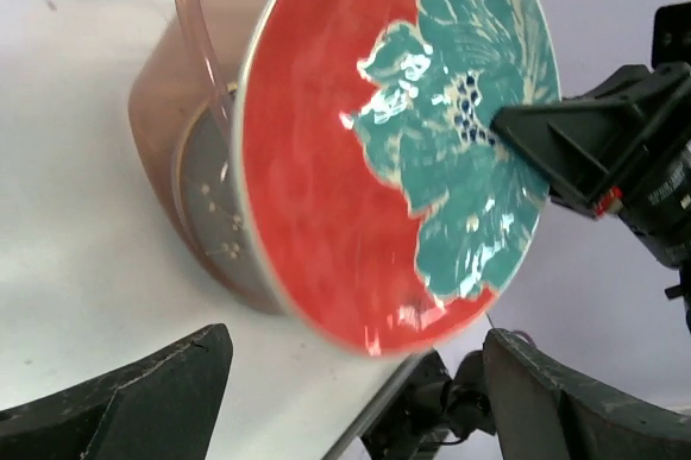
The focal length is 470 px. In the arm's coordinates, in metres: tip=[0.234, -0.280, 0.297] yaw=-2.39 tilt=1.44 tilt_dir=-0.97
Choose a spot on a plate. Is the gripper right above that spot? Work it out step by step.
Plate: pixel (393, 215)
Spot straight below the gripper: (46, 432)
Offset right in the image ~ 0.049 m
Offset up in the image ~ 0.085 m
Image right, in the arm's axes = (cos(yaw), sin(yaw)) = (cos(-2.39), sin(-2.39)) = (-0.731, -0.683)
Image up, in the arm's axes = (-sin(yaw), cos(yaw)) = (0.683, -0.731)
Move = offset right * image right + offset up * image up = 0.049 * (-0.731, -0.683) + 0.085 * (0.683, -0.731) = (0.022, -0.096) m
New position = tip + move = (0.234, -0.280) + (0.022, -0.096) = (0.256, -0.376) m
Length of the move = sqrt(0.022**2 + (-0.096)**2) = 0.098 m
Lined up (within 0.02 m)? 0.098 >= 0.02, so no
